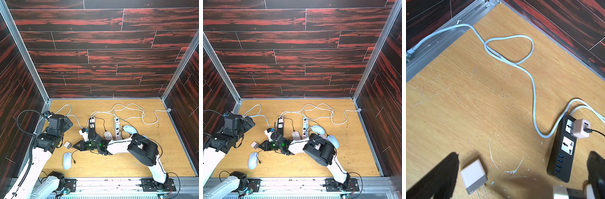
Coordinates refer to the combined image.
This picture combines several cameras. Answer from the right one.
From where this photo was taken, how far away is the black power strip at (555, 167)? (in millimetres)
About 318 millimetres.
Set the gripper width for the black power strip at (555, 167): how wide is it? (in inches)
About 2.3 inches.
